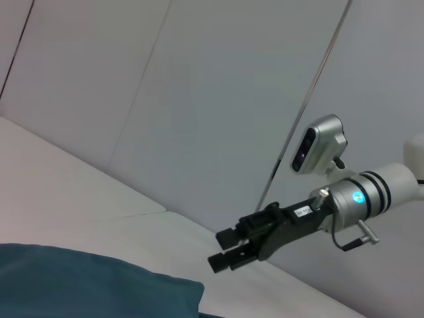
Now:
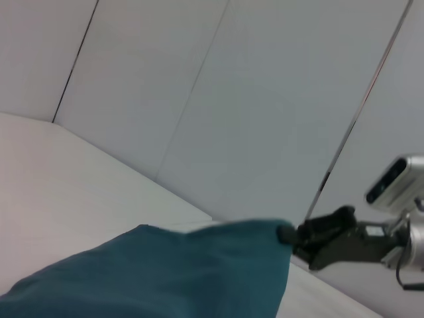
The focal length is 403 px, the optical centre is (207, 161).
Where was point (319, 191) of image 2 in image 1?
[271, 178]
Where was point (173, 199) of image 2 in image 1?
[125, 190]
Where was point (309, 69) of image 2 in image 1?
[259, 56]
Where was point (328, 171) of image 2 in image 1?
[279, 158]
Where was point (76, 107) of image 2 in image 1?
[20, 96]
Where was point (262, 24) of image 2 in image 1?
[211, 11]
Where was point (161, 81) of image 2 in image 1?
[110, 69]
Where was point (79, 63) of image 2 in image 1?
[21, 50]
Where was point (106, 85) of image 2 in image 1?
[51, 73]
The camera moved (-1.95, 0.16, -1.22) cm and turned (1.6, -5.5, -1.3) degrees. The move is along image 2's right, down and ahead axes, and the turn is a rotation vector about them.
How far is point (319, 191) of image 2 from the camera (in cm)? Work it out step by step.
Match in image 1: (271, 178)
Lens distortion: small
Without the rotation = (271, 178) rotated by (-1.6, 5.5, 1.3) degrees = (311, 192)
Disparity in x = 311 − 319 = -8 px, too small to triangulate
Depth by eye ≈ 83.0 cm
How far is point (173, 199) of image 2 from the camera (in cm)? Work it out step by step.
Match in image 1: (125, 190)
Lens distortion: small
Without the rotation = (125, 190) rotated by (-1.6, 5.5, 1.3) degrees = (164, 199)
Disparity in x = 164 − 173 = -9 px, too small to triangulate
Depth by eye ≈ 93.7 cm
